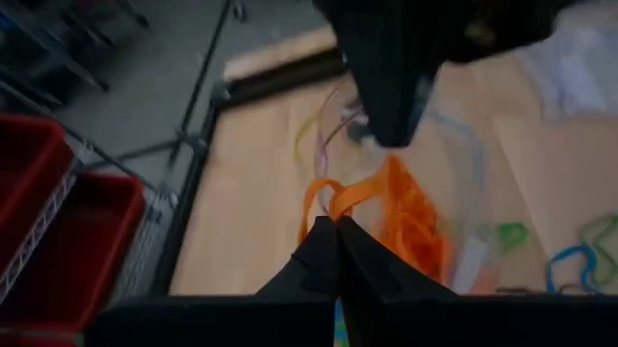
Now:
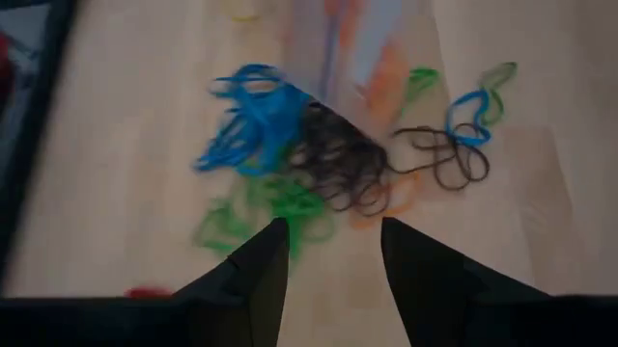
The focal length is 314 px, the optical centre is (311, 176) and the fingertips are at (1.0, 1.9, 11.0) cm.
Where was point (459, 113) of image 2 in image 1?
[560, 269]
